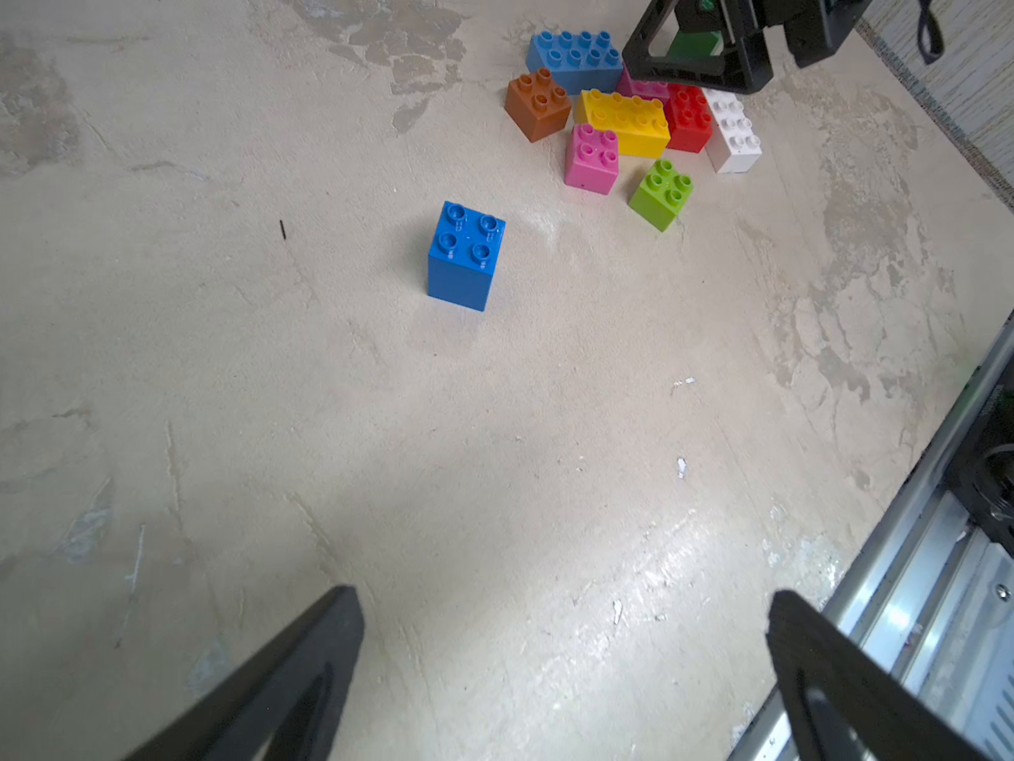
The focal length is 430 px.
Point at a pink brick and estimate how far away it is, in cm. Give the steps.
Location: (590, 167)
Edges: (585, 189), (600, 131)
Span in the image = √((600 - 585)² + (189 - 131)²) = 60 px
Physical span ≈ 3.8 cm
Depth = focal length × physical span / span in the image = 430 × 3.8 / 60 = 27.2 cm
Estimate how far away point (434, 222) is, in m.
0.245
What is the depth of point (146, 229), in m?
0.200
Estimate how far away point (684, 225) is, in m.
0.304
